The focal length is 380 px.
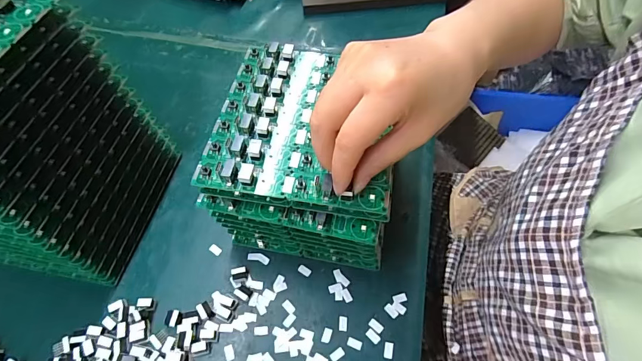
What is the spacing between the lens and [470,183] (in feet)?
1.663

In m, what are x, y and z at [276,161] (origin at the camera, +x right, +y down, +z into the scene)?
(-0.032, -0.014, 0.271)

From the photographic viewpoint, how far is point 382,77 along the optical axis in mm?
195

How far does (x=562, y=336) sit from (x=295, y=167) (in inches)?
7.17

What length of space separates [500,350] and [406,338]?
71mm

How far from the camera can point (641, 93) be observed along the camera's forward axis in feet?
0.685

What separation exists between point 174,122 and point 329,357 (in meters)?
0.302

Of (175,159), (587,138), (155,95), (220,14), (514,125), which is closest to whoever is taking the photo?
(587,138)

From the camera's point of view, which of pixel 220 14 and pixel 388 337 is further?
pixel 220 14

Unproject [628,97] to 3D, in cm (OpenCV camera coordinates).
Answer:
(17.3, -4.7, 21.3)

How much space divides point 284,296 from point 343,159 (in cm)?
16.1

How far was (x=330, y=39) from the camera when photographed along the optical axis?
0.506 m

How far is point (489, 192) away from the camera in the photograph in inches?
19.51

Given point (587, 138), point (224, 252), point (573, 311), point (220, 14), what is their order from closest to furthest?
1. point (573, 311)
2. point (587, 138)
3. point (224, 252)
4. point (220, 14)

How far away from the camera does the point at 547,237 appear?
21.5 cm

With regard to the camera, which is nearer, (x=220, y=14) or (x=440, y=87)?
(x=440, y=87)

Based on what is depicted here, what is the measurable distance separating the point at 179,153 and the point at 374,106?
0.277m

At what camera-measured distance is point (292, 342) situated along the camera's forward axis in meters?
0.307

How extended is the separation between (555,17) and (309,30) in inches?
11.87

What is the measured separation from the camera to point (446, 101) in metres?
0.222

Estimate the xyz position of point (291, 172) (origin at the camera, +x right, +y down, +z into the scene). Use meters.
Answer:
(-0.021, -0.006, 0.266)

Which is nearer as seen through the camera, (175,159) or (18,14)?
(18,14)

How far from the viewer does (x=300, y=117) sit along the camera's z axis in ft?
0.964
